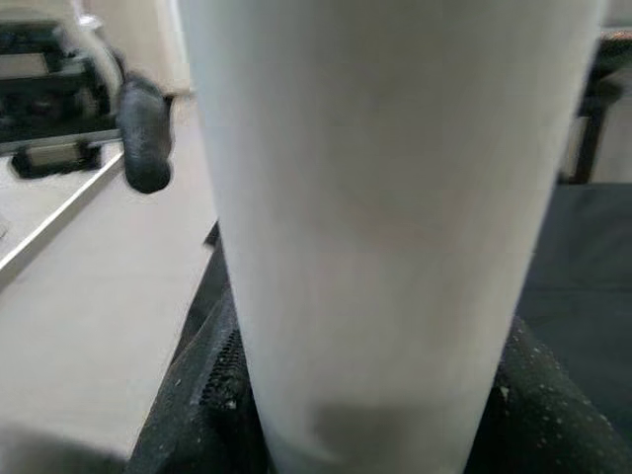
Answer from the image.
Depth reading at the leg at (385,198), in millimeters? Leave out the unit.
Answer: 45
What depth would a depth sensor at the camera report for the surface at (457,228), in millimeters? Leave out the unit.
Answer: 47
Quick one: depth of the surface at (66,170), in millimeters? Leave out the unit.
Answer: 200
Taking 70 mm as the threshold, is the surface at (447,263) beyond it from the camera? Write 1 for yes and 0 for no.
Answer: 0
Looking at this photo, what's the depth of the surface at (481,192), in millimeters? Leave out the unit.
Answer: 46
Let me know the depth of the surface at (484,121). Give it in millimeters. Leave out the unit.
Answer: 42
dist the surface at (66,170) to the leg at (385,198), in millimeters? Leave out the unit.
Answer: 206
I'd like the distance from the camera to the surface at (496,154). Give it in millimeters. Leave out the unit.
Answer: 44
